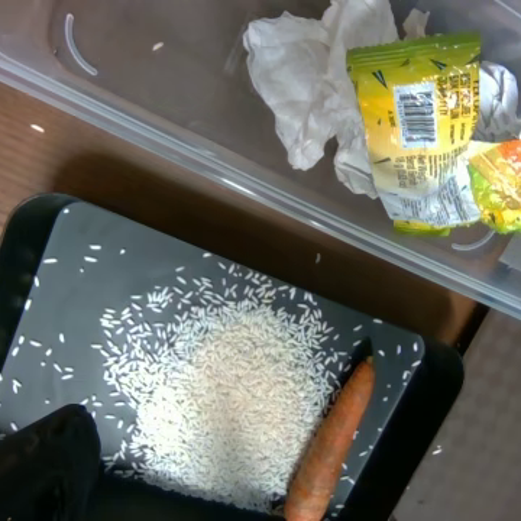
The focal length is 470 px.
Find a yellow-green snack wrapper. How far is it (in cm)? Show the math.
Position in the image: (417, 74)
Endpoints: (366, 134), (472, 134)
Size in pixels = 472 - 366 = 106 px
Physical size ≈ 5.0 cm
Distance from the camera = focal length · physical size / size in pixels = 470 · 5.0 / 106 = 22.2 cm
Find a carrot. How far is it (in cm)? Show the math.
Position in the image: (314, 482)
Endpoints: (316, 434), (349, 447)
Size in pixels = √((349 - 316)² + (447 - 434)²) = 35 px
Physical size ≈ 2.4 cm
Distance from the camera = focal length · physical size / size in pixels = 470 · 2.4 / 35 = 32.2 cm
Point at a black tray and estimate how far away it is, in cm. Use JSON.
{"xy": [57, 223], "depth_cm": 26.6}
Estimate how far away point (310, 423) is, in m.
0.324
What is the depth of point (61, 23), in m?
0.243
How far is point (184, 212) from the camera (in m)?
0.279
